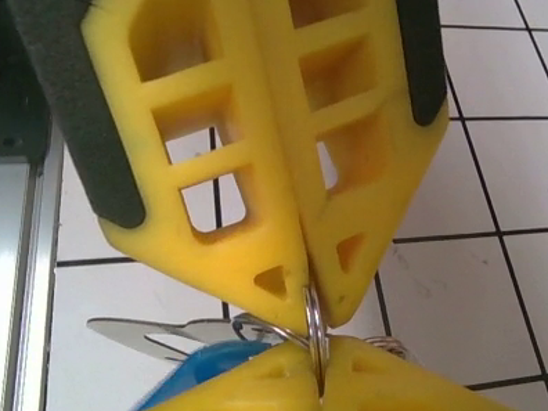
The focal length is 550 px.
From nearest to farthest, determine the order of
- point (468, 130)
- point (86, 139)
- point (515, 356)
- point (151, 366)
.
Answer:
point (86, 139) < point (151, 366) < point (515, 356) < point (468, 130)

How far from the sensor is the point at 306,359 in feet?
0.274

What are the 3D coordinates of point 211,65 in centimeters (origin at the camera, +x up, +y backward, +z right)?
(1.7, -6.7, -0.8)

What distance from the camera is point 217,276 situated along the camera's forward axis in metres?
0.078

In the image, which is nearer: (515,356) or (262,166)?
(262,166)

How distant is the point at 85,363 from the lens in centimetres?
31.4

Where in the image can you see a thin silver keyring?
(314, 318)

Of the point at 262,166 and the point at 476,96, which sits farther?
the point at 476,96

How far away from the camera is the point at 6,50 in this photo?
0.361 meters

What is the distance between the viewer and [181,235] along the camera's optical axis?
0.075 meters

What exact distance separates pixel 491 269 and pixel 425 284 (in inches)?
2.08

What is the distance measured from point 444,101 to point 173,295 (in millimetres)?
281

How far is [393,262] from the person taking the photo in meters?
0.366

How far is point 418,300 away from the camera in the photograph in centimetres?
35.8

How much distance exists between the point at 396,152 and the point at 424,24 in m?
0.019

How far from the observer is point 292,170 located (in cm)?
7.6

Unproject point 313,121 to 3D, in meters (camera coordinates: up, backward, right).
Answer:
(0.012, -0.074, 0.005)

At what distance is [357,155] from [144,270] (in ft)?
0.896

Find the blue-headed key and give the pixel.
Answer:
(198, 363)
